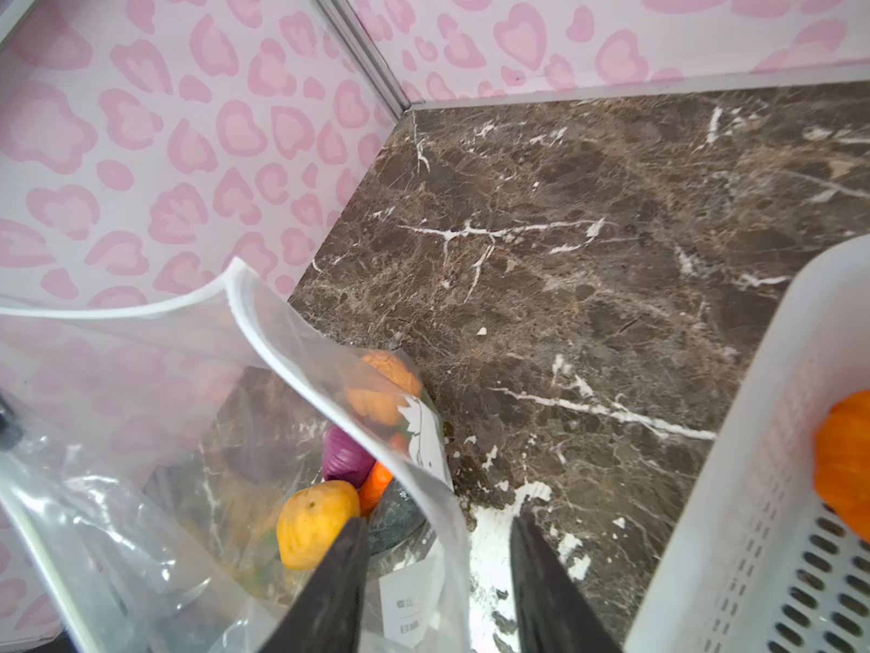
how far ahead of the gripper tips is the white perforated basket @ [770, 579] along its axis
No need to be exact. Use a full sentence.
To be level with the white perforated basket, the gripper must still advance 0.06 metres.
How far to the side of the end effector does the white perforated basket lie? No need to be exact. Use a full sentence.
The left/right displacement of the white perforated basket relative to the tool tip is 0.19 metres to the right.
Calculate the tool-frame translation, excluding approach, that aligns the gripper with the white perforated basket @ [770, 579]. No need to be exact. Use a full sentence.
The sideways and vertical offset from the gripper's axis to the white perforated basket @ [770, 579] is 0.19 metres to the right and 0.12 metres down.
